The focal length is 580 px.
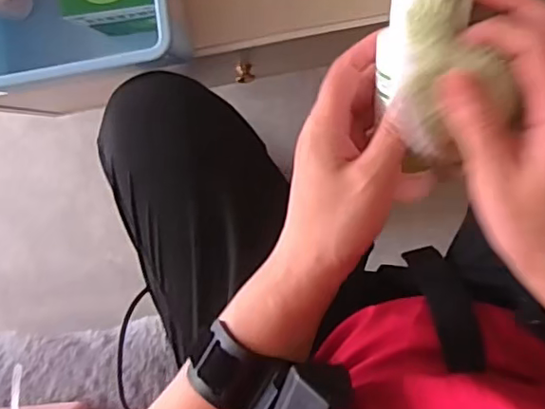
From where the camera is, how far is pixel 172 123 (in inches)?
19.34

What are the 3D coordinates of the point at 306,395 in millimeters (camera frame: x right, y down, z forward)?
(18, 92, 301)

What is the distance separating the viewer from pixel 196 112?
516mm

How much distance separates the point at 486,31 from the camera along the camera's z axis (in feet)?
0.849

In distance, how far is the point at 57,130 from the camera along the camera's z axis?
3.418 ft

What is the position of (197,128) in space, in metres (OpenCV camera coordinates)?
(-0.063, -0.069, 0.512)

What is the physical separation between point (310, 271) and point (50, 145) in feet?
2.779

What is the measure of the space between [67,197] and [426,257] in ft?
2.344

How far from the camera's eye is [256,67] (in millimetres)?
681

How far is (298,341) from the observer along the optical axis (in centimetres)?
33.7

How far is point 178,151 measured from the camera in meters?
0.491

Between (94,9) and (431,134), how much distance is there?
37.4 centimetres

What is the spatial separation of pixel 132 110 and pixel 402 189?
0.255 meters

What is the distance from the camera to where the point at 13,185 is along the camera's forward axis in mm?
1060

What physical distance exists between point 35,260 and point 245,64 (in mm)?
590

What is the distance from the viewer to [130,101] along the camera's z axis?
0.494 m

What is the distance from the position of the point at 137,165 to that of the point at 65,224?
24.37 inches

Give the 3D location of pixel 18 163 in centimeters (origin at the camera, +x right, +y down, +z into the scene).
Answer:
(-43.2, -7.9, 105.0)
